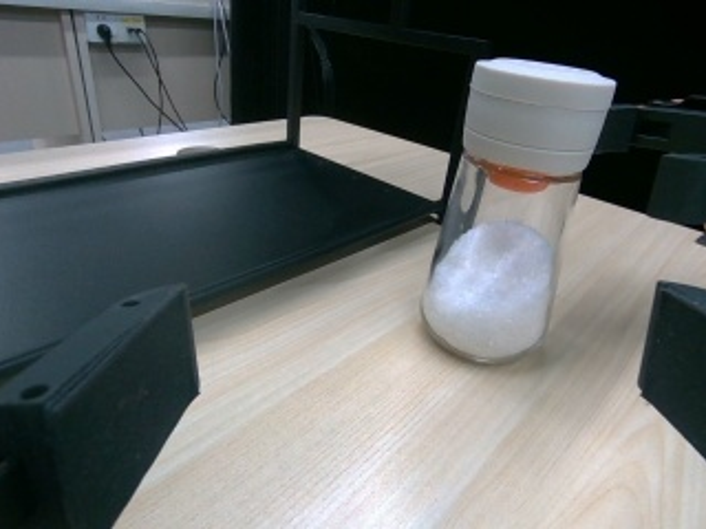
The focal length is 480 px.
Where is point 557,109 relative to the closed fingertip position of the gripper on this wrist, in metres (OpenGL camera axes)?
(0.060, 0.066, -0.061)

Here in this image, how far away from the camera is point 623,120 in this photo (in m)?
0.26

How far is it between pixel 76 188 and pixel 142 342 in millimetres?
359

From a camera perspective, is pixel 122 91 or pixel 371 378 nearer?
pixel 371 378

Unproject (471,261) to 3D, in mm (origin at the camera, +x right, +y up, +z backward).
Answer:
(55, 2, -218)

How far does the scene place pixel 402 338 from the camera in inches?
9.93

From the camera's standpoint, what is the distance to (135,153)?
49.2 centimetres

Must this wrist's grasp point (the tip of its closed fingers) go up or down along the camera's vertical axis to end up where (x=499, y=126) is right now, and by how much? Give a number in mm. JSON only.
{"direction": "up", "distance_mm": 62}

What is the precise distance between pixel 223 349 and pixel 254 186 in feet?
0.67

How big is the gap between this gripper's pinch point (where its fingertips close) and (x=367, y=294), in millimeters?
175

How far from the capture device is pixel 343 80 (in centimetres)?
135.2

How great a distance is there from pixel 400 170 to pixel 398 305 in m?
0.27

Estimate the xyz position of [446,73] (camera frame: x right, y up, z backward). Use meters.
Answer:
(0.217, 0.439, -1.091)

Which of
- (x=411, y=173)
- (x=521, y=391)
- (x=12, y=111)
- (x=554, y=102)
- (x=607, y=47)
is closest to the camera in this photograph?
(x=554, y=102)

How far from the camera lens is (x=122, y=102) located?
63.01 inches

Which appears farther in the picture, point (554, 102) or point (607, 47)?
point (607, 47)

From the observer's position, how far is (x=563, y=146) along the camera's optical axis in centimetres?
18.2

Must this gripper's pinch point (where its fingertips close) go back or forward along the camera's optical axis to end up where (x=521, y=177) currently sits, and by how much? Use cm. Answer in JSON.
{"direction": "forward", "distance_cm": 8.0}

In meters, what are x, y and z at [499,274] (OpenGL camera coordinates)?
(0.066, -0.004, -0.213)

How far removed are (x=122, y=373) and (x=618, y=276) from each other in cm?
35.1

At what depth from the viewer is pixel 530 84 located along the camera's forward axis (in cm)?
17.3

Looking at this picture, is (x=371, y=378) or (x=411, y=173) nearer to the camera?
(x=371, y=378)

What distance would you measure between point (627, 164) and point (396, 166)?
57.8 cm

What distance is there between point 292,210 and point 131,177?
0.14m

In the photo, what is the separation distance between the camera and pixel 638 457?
19.2cm

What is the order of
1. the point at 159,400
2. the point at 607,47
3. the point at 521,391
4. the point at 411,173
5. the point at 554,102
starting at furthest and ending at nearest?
the point at 607,47, the point at 411,173, the point at 521,391, the point at 554,102, the point at 159,400

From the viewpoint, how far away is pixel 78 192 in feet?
1.21
